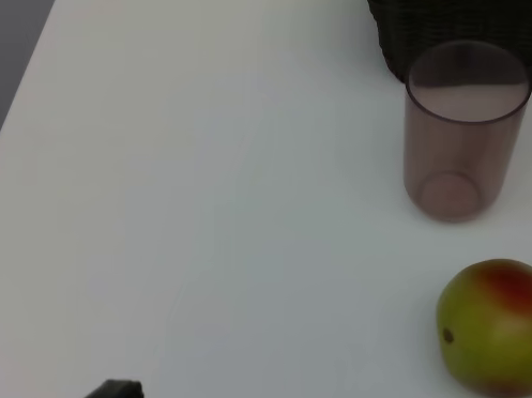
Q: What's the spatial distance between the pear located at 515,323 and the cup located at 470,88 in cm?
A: roughly 14.9 cm
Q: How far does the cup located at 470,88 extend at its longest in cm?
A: roughly 11.1 cm
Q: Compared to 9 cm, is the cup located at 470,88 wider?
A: no
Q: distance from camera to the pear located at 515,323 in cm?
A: roughly 31.7 cm
